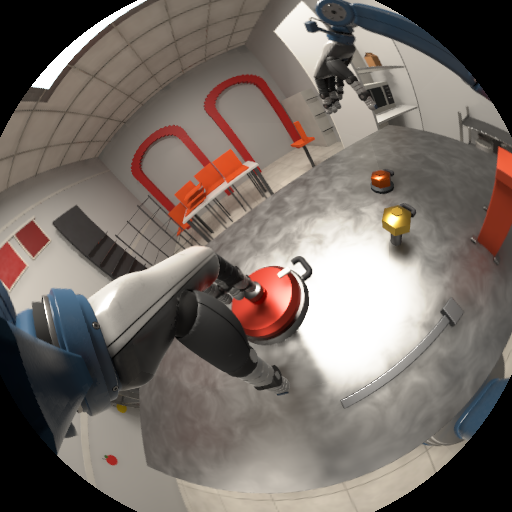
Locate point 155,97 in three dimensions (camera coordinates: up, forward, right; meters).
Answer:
(3.388, 2.020, -2.148)

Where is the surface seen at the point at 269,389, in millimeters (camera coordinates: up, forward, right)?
(-139, 138, 14)

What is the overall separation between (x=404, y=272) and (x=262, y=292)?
10.04 inches

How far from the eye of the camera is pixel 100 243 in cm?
161.8

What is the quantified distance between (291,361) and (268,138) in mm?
4253

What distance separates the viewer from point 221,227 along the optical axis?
2.854 metres

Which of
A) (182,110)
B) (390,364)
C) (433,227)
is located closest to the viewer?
(390,364)

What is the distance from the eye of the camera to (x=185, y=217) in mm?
2276

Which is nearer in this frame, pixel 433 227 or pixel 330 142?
pixel 433 227

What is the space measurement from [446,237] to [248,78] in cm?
428.8

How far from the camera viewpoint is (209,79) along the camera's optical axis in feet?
6.963

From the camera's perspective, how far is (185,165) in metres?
3.207

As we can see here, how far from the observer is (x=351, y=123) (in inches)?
36.71

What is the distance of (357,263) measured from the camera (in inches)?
10.87

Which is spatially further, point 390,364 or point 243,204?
point 243,204

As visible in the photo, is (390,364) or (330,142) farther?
(330,142)

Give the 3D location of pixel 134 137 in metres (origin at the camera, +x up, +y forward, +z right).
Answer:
(2.610, 2.407, -2.676)

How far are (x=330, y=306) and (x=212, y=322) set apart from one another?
0.229 metres

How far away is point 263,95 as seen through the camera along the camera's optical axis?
2629 mm

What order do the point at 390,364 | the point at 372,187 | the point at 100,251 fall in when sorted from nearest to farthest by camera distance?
the point at 390,364 → the point at 372,187 → the point at 100,251

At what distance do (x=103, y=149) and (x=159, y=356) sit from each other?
480.4 centimetres

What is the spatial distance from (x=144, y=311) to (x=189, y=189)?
105.80 inches

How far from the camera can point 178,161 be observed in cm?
310.3
